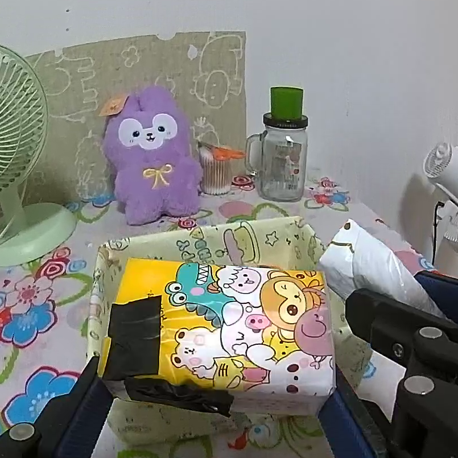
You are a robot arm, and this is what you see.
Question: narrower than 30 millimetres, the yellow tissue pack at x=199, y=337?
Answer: No

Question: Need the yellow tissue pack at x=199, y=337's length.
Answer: About 72 millimetres

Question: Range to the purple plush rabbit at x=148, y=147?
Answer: About 492 millimetres

